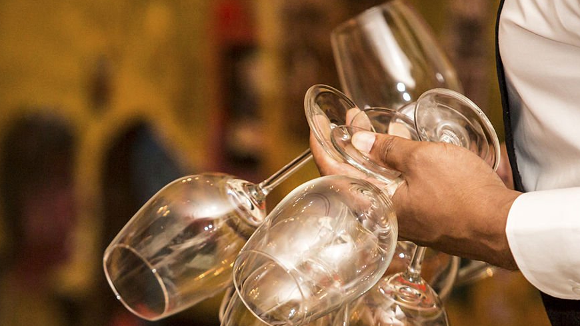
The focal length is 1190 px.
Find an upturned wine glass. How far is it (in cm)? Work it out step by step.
Pixel: (397, 73)
Edges: (370, 9), (481, 278)
Span in pixels = sqrt((481 - 370)^2 + (278 - 9)^2) = 291 px
True span: about 23.3 cm
Distance = focal length * true span / span in pixels = 1190 * 23.3 / 291 = 95.3 cm
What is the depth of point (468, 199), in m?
0.744
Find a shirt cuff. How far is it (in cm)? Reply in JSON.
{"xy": [557, 245], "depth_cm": 74.1}
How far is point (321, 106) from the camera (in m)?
0.747
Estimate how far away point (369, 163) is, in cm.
73.3
